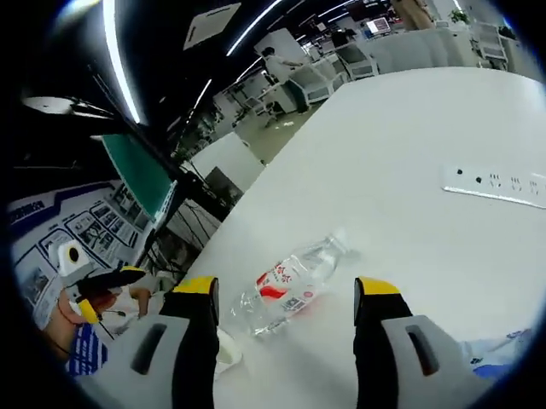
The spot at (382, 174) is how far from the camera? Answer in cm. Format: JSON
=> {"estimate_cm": 24.6}
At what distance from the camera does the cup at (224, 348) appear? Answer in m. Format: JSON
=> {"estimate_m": 0.196}
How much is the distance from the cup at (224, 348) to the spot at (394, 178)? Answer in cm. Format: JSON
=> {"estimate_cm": 36.6}
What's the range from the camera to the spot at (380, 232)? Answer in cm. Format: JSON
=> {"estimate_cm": 19.2}
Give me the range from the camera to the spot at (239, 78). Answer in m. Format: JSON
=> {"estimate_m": 4.258}
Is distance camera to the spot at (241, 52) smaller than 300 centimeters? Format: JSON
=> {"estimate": false}
